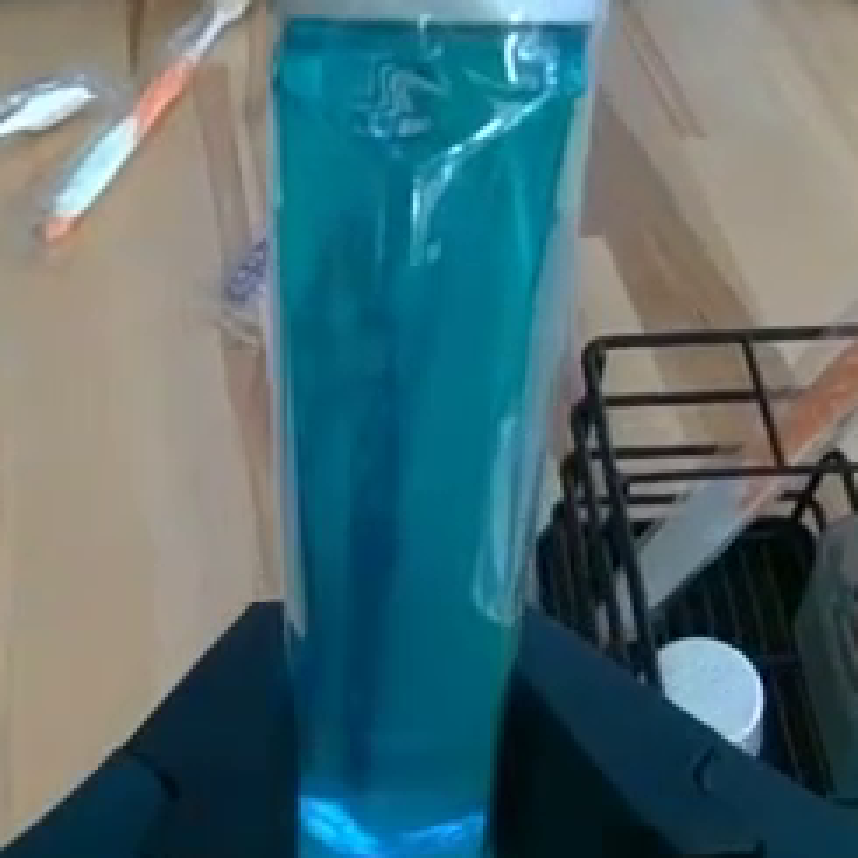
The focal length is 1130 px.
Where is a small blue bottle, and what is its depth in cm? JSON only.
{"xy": [432, 29], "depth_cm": 6.6}
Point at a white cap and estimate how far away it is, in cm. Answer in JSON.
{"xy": [712, 688], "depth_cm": 21.2}
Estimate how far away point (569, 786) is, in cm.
7.4
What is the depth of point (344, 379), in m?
0.075
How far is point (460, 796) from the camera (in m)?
0.088
